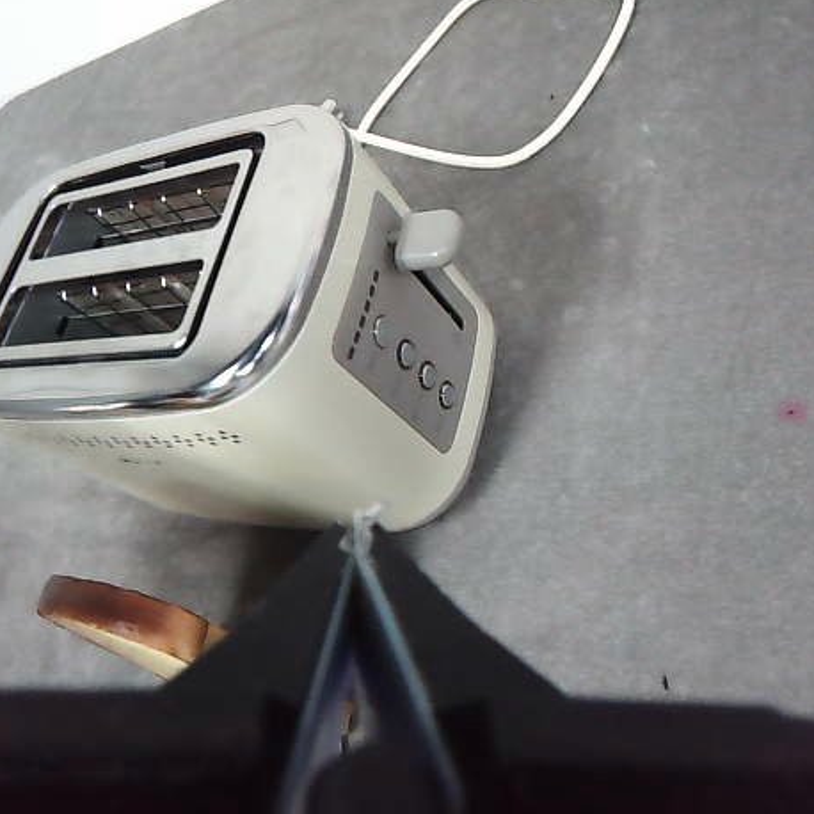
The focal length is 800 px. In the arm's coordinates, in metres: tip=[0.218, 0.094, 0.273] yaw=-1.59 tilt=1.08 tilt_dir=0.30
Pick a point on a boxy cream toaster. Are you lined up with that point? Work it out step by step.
Boxy cream toaster: at (263, 379)
Going straight down, the gripper lands at: (697, 790)
Gap right in the picture ≈ -0.094 m
Gap up in the picture ≈ 0.120 m
Picture right, in the arm's axes = (cos(yaw), sin(yaw)) = (cos(-1.59), sin(-1.59)) = (-0.019, -1.000)
Picture up, in the arm's axes = (-sin(yaw), cos(yaw)) = (1.000, -0.019)
Move = gap right × picture right + gap up × picture up = -0.094 × (-0.019, -1.000) + 0.120 × (1.000, -0.019) = (0.122, 0.092) m
Target = tip + move = (0.218, 0.094) + (0.122, 0.092) = (0.340, 0.186) m
Length of the move = √(0.122² + 0.092²) = 0.153 m
Lined up (within 0.02 m)? 0.153 ≥ 0.02, so no
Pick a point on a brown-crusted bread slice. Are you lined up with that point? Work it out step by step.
Brown-crusted bread slice: at (130, 619)
Going straight down, the gripper lands at: (697, 790)
Gap right in the picture ≈ -0.193 m
Gap up in the picture ≈ 0.060 m
Picture right, in the arm's axes = (cos(yaw), sin(yaw)) = (cos(-1.59), sin(-1.59)) = (-0.019, -1.000)
Picture up, in the arm's axes = (-sin(yaw), cos(yaw)) = (1.000, -0.019)
Move = gap right × picture right + gap up × picture up = -0.193 × (-0.019, -1.000) + 0.060 × (1.000, -0.019) = (0.064, 0.192) m
Target = tip + move = (0.218, 0.094) + (0.064, 0.192) = (0.282, 0.286) m
Length of the move = √(0.064² + 0.192²) = 0.202 m
Lined up (within 0.02 m)? 0.202 ≥ 0.02, so no
